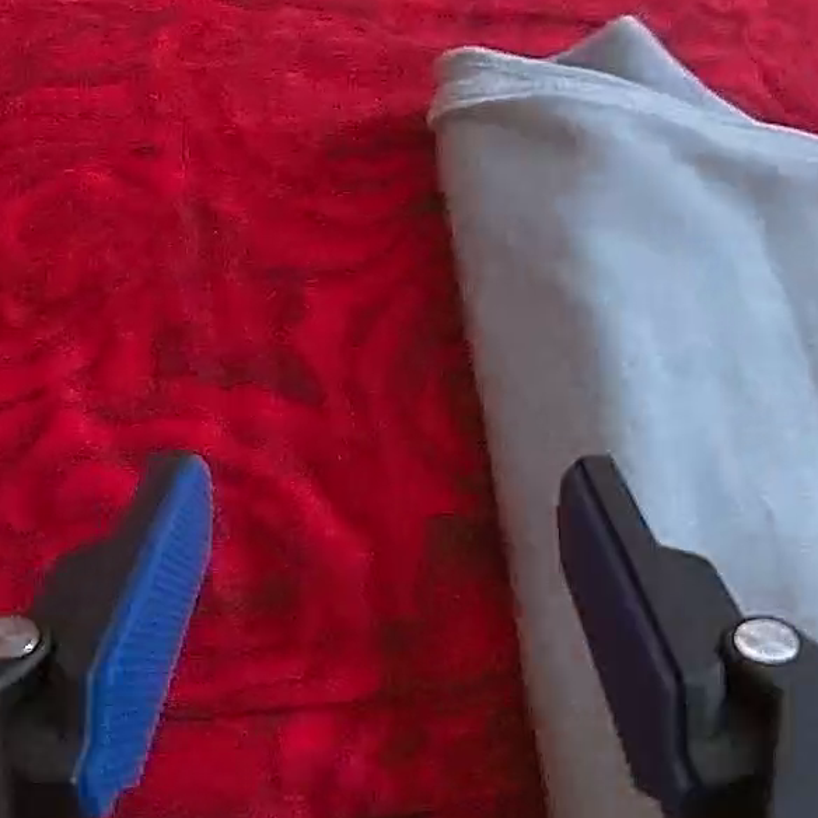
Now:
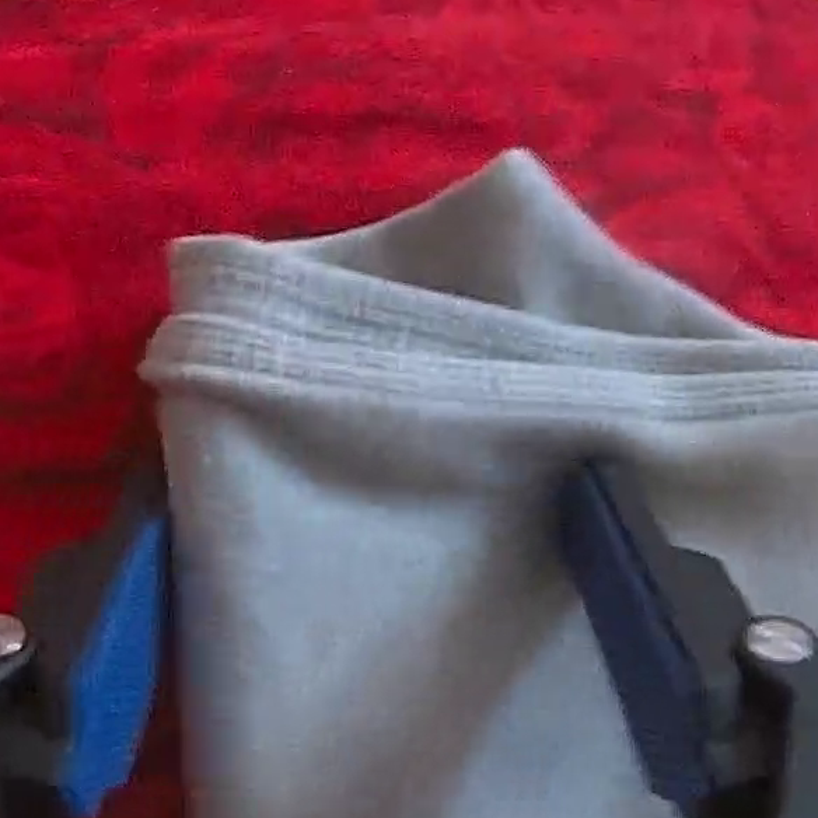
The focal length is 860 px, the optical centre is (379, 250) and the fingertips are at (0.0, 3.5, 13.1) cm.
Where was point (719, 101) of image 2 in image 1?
[746, 17]
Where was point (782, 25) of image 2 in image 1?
out of view
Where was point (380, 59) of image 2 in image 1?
out of view
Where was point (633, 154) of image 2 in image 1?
[688, 44]
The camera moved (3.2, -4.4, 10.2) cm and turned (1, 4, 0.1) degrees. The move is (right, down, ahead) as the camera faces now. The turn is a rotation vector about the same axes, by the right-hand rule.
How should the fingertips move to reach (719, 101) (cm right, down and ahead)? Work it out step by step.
Same point in image 1: (746, 17)
Lens distortion: too large to triangulate
Estimated depth: about 19.3 cm
Right of the camera: about 8.2 cm
Down from the camera: about -3.6 cm
Offset = (right, down, depth) - fingertips = (8.2, -3.6, 19.3) - (0.0, 3.5, 13.1) = (8.2, -7.1, 6.2) cm
Between the fingers? no
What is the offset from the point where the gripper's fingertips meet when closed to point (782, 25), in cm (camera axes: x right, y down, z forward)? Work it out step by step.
Same point in image 1: out of view, so can't triangulate
Estimated depth: about 22.4 cm
Right of the camera: about 11.7 cm
Down from the camera: about -6.5 cm
Offset = (right, down, depth) - fingertips = (11.7, -6.5, 22.4) - (0.0, 3.5, 13.1) = (11.7, -10.0, 9.3) cm
Between the fingers? no
